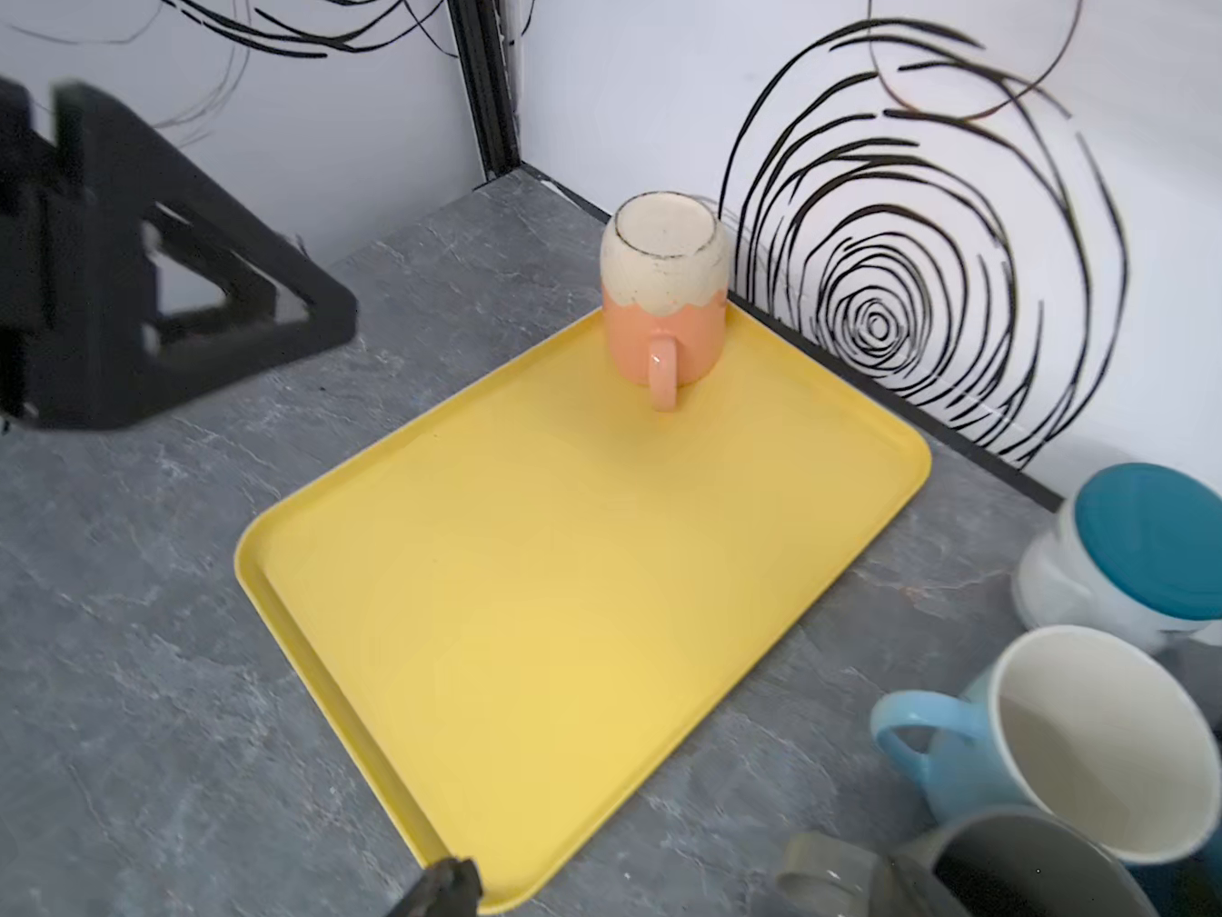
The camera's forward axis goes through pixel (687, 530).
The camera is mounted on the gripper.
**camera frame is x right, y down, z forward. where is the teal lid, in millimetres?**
(243, -1, 302)

